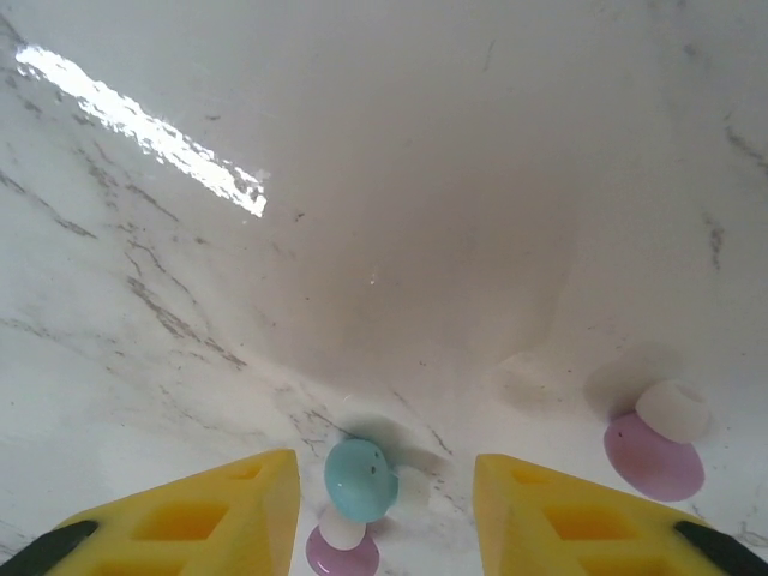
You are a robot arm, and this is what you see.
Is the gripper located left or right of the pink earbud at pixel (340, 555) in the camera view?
Right.

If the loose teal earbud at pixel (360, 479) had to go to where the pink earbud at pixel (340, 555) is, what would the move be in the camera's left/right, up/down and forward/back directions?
Left 0.6 cm, down 2.8 cm, forward 1.9 cm.

